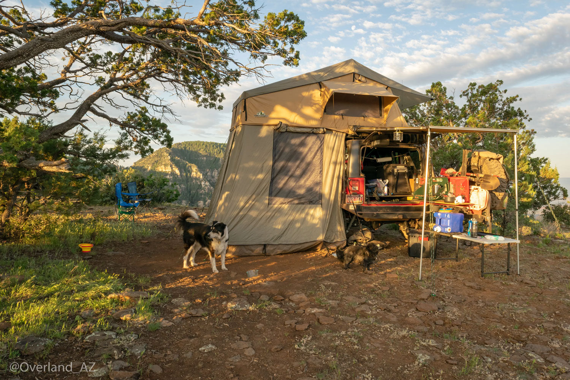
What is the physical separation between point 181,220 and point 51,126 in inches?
140

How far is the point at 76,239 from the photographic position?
21.1 ft

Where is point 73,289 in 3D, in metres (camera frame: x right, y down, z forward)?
(-2.70, 1.27, 4.07)

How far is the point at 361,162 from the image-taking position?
720 centimetres

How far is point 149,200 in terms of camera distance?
9.93m

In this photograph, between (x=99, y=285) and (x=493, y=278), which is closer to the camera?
(x=99, y=285)

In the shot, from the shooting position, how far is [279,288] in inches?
186

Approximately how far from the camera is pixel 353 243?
6898 mm

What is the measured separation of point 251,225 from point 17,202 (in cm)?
422

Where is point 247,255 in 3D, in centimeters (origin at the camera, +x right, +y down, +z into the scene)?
(-77, 135, 657)

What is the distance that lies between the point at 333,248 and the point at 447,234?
2.26 m

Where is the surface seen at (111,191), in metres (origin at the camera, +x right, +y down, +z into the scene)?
(-6.49, 0.06, 11.95)

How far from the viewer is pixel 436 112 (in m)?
14.8

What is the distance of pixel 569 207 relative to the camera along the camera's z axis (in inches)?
481

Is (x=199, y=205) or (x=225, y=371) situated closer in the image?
(x=225, y=371)

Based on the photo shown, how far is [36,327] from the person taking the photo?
2.99 metres

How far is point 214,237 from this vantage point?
17.6 feet

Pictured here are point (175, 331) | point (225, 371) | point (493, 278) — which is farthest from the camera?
point (493, 278)

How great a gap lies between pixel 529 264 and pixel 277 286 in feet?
16.1

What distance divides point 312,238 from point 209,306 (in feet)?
10.2

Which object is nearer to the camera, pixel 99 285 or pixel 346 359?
pixel 346 359

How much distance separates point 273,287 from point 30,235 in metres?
4.70

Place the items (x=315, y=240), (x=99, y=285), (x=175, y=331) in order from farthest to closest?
(x=315, y=240), (x=99, y=285), (x=175, y=331)
